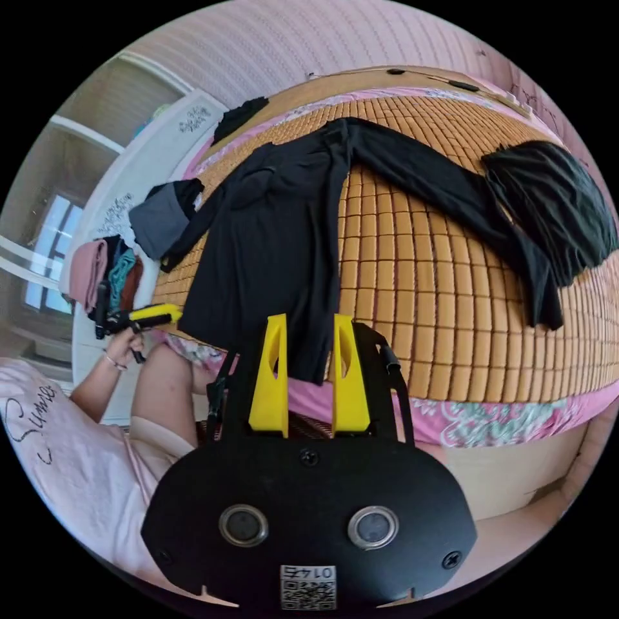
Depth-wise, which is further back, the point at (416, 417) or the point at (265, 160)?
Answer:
point at (265, 160)
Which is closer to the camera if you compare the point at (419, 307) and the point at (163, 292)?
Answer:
point at (419, 307)
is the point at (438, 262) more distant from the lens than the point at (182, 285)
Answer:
no
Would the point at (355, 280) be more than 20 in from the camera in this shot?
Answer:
no
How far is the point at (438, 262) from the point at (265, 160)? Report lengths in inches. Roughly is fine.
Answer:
19
